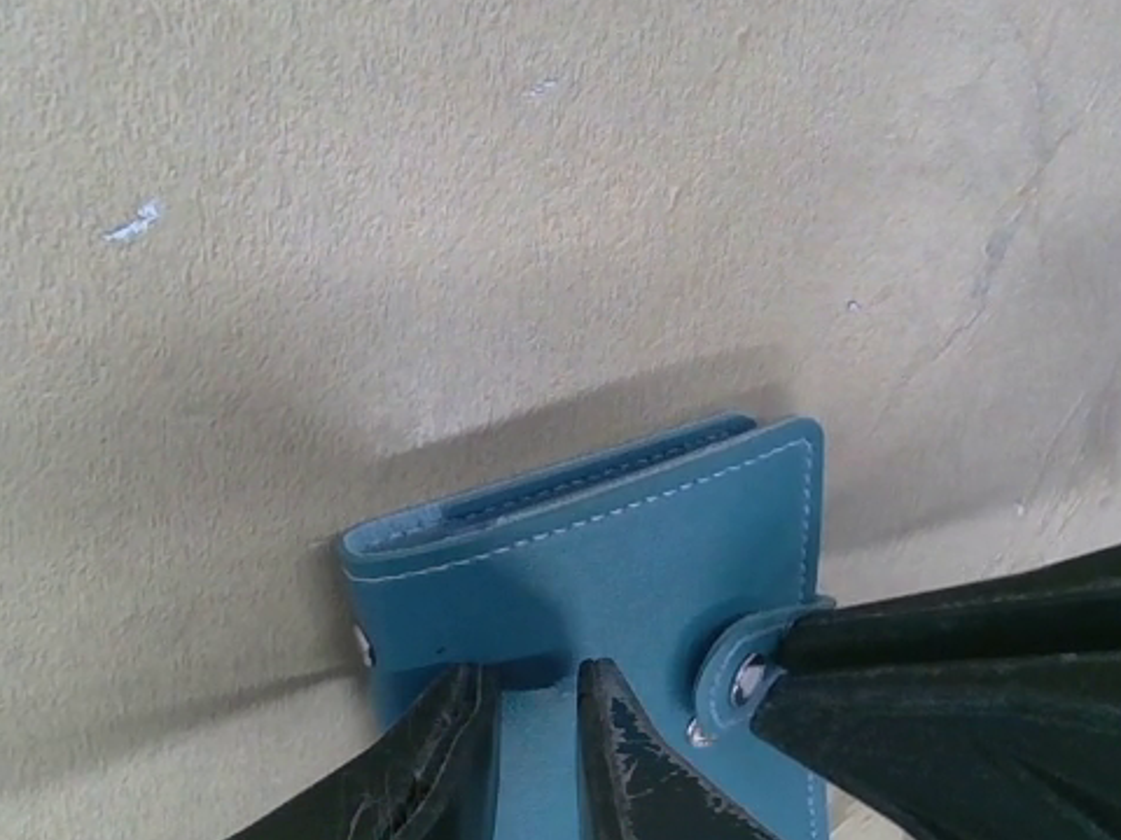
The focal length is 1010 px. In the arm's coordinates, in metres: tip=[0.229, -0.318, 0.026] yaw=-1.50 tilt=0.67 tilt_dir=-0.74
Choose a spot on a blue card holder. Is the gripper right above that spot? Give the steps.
Blue card holder: pixel (610, 556)
Where the gripper would land: (522, 670)
Error right in the image ≈ 0.015 m
Error up in the image ≈ 0.016 m
Image right, in the arm's axes = (cos(yaw), sin(yaw)) = (cos(-1.50), sin(-1.50)) = (0.071, -0.997)
Image up, in the arm's axes = (-sin(yaw), cos(yaw)) = (0.997, 0.071)
Move = error right * image right + error up * image up = 0.015 * (0.071, -0.997) + 0.016 * (0.997, 0.071) = (0.017, -0.014) m
Goal = tip + move = (0.229, -0.318) + (0.017, -0.014) = (0.246, -0.332) m
Length of the move = sqrt(0.017^2 + (-0.014)^2) = 0.022 m
Lined up (within 0.02 m)? 0.022 >= 0.02, so no
